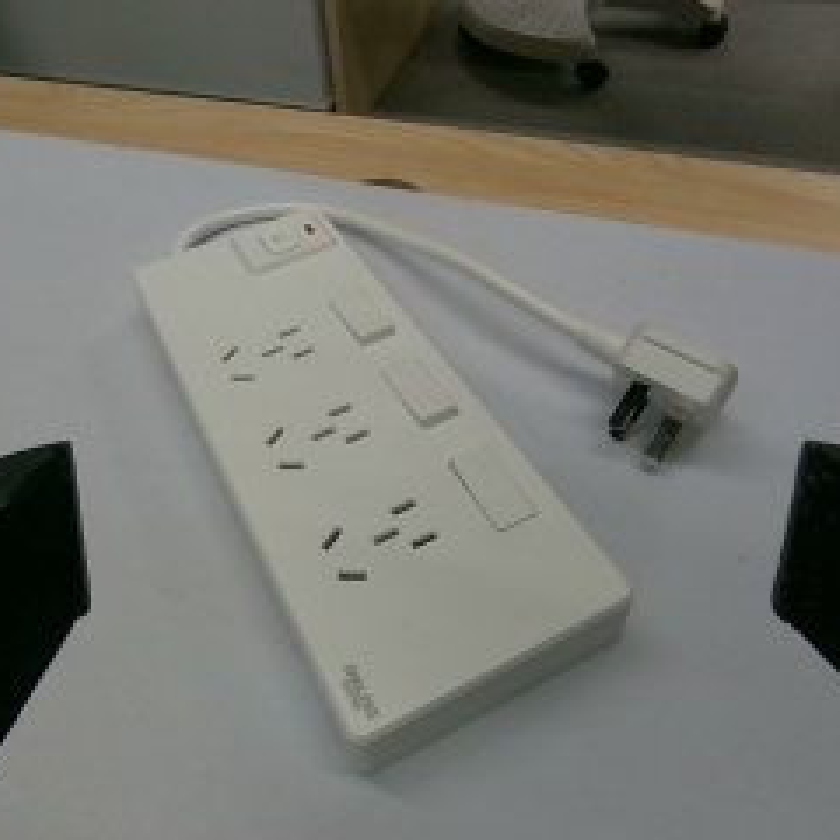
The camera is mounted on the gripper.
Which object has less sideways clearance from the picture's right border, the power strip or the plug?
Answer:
the plug
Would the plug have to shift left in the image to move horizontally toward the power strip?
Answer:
yes
